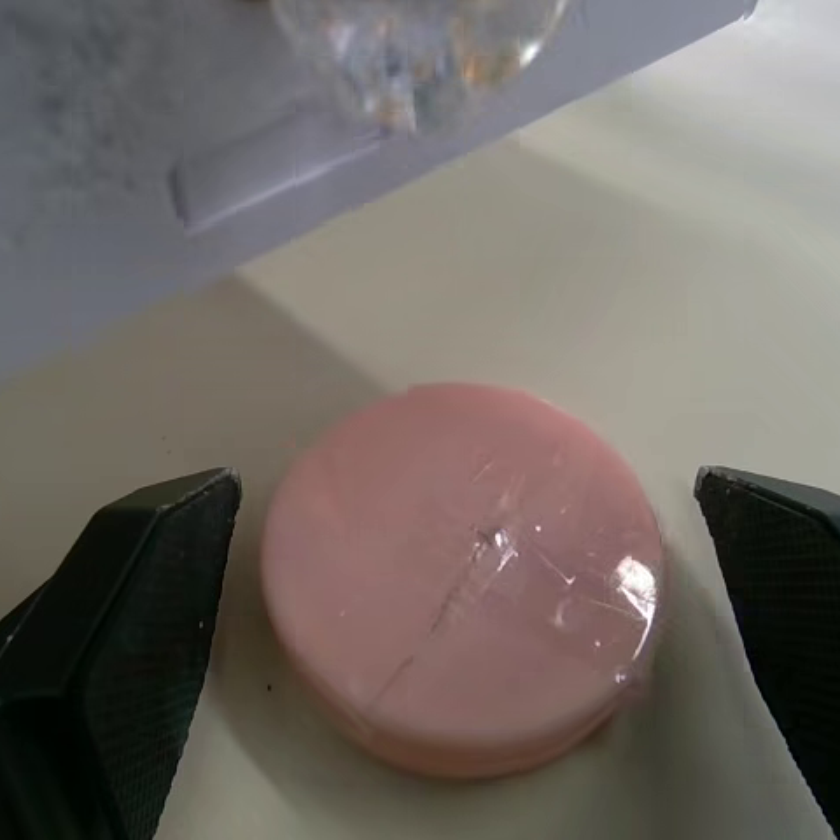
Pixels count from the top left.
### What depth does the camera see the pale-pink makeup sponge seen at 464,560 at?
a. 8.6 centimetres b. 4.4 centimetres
a.

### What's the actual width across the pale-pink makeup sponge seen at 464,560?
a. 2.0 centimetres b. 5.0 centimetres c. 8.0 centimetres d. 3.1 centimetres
b.

